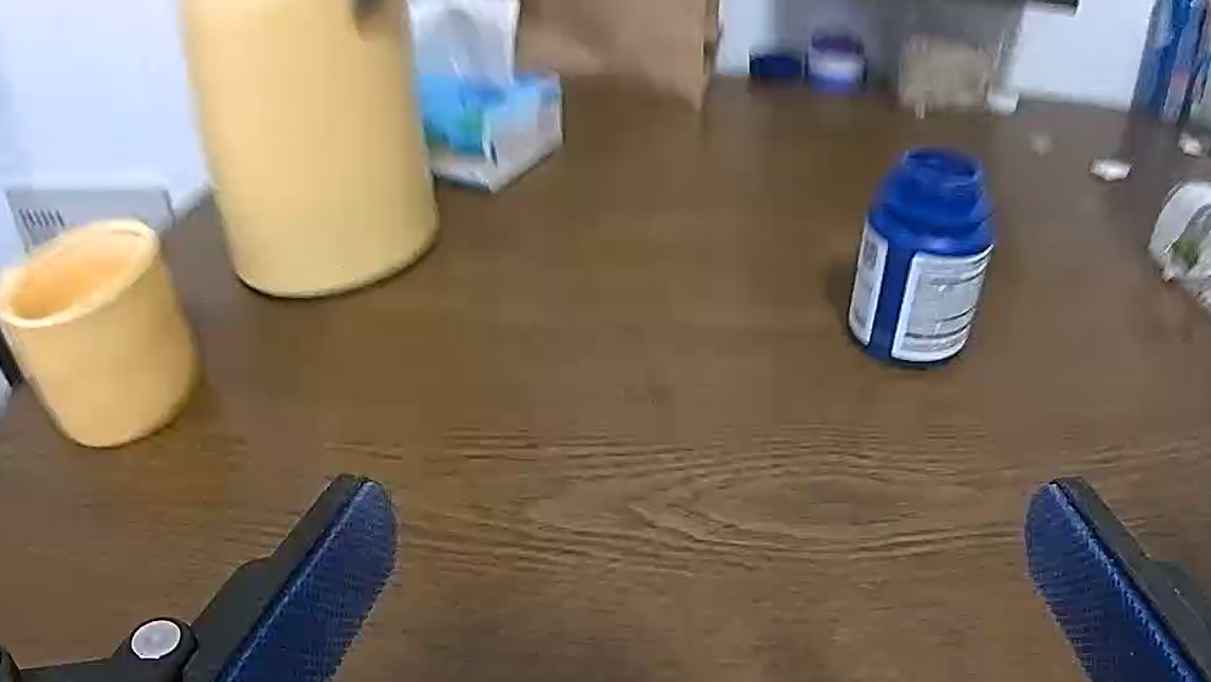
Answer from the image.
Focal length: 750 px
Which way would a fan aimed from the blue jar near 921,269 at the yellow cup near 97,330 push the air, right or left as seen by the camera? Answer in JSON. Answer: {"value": "left"}
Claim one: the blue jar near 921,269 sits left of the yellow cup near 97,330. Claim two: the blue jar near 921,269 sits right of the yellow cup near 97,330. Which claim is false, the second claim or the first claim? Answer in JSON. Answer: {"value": "the first claim"}
